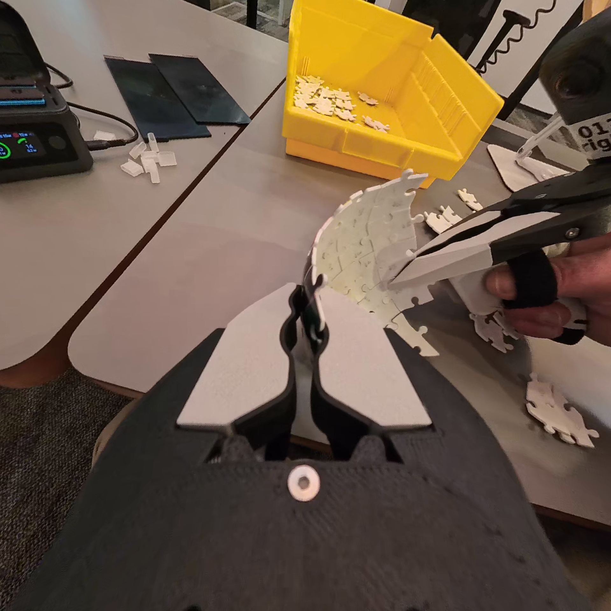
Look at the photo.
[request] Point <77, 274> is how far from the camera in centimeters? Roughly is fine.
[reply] 18
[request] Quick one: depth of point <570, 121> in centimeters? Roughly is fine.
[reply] 17
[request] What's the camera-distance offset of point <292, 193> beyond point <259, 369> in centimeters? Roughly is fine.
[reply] 19
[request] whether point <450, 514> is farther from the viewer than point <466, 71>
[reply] Nope
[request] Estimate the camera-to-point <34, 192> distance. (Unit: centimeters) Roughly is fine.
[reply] 21
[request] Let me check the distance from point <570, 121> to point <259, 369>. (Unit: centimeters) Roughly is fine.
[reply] 25
